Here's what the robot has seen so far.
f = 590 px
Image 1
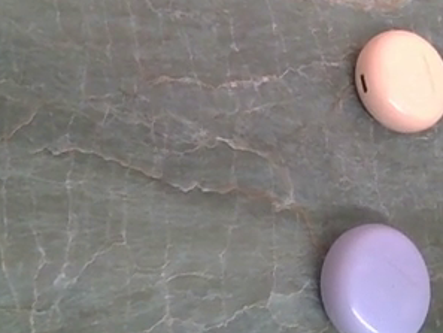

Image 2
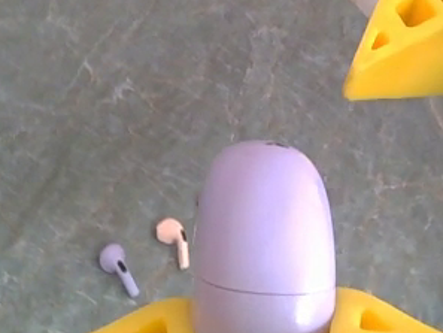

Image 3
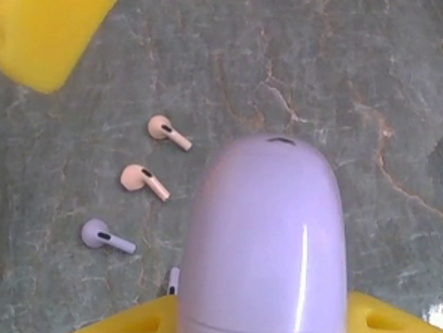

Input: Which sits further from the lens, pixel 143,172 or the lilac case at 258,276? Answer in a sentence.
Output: Between the lilac case at 258,276 and pixel 143,172, the more distant from the lens is pixel 143,172.
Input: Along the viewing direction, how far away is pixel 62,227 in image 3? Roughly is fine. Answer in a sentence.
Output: Pixel 62,227 in image 3 appears at a camera distance of 36 centimeters.
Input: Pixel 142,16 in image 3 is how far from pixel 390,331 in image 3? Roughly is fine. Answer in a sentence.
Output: The distance from pixel 390,331 in image 3 to pixel 142,16 in image 3 is 41 centimeters.
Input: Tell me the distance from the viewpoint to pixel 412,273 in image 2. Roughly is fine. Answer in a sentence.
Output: The estimated depth of pixel 412,273 in image 2 from the camera is 48 centimeters.
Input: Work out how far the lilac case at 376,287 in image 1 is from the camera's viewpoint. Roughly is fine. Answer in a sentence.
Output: The z-distance from the camera to the lilac case at 376,287 in image 1 is 23 centimeters.
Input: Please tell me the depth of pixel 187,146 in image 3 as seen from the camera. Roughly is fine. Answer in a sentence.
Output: Pixel 187,146 in image 3 appears at a camera distance of 39 centimeters.
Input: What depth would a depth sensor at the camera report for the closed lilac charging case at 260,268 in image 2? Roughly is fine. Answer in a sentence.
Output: Measured from the camera, the closed lilac charging case at 260,268 in image 2 is 8 centimeters away.
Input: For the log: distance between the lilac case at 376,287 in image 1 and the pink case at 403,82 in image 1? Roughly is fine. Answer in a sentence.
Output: Going straight from the lilac case at 376,287 in image 1 to the pink case at 403,82 in image 1 covers 9 centimeters.
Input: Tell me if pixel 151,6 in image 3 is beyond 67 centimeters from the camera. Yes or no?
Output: No.
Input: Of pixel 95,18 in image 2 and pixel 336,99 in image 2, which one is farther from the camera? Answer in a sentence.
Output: Between pixel 336,99 in image 2 and pixel 95,18 in image 2, the more distant from the lens is pixel 336,99 in image 2.
